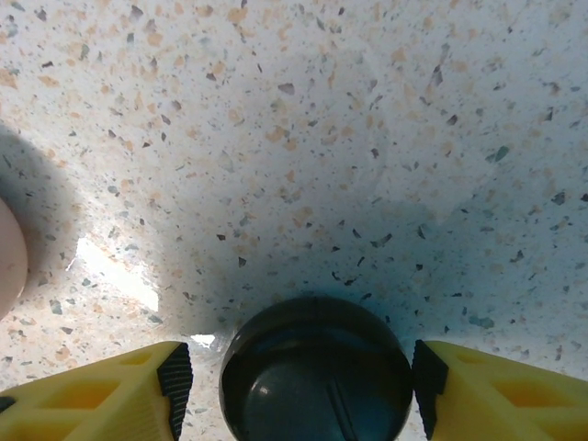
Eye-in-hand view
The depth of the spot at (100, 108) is 8 cm.
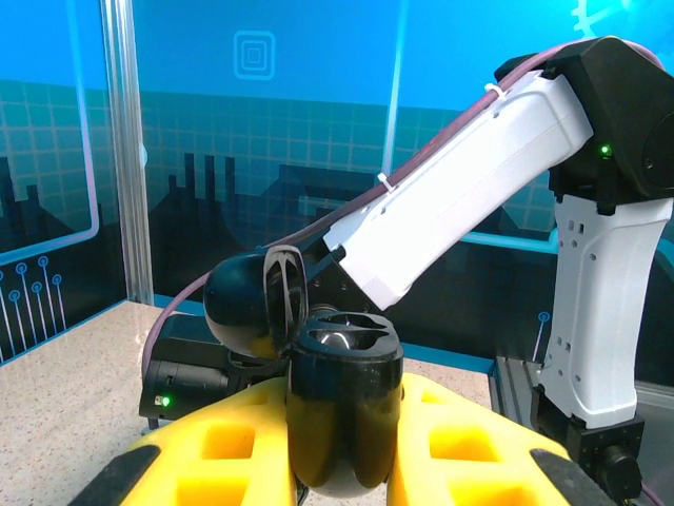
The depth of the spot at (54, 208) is 68 cm.
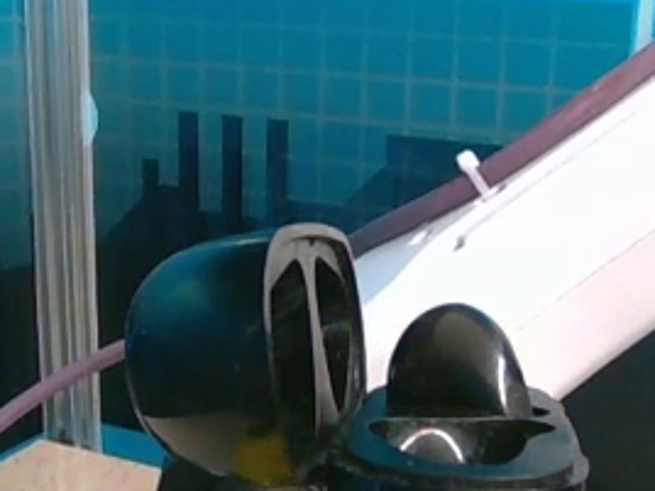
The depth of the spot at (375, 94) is 75 cm.
